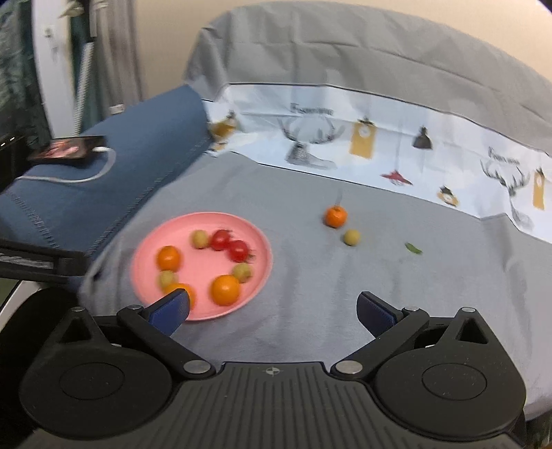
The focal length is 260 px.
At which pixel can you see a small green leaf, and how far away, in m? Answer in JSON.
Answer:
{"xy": [413, 248], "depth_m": 0.406}

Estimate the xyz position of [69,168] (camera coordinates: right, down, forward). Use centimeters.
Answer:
(-31.4, -9.7, 29.8)

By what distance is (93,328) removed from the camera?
0.066 m

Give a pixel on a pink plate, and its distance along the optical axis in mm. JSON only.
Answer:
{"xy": [145, 256], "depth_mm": 356}

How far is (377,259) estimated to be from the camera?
38.9 centimetres

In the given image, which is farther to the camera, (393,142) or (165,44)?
(165,44)

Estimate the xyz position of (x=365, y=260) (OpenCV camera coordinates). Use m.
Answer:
(0.144, 0.046, 0.387)

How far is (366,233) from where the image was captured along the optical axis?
43.5cm

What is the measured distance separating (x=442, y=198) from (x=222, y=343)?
564 mm

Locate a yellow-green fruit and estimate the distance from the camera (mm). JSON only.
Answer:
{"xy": [351, 237], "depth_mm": 409}

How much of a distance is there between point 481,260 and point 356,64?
55.9 cm

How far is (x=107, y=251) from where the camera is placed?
350 millimetres

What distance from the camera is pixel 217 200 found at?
0.493 metres

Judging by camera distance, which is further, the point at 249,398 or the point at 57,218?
the point at 57,218

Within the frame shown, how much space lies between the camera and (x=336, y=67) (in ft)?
1.894

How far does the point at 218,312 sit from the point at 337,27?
72.6 centimetres

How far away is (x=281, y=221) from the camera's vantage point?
1.502 ft

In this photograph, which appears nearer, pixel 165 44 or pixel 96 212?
pixel 96 212

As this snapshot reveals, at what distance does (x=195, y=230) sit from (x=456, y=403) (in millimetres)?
415

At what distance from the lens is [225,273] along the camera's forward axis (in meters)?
0.357
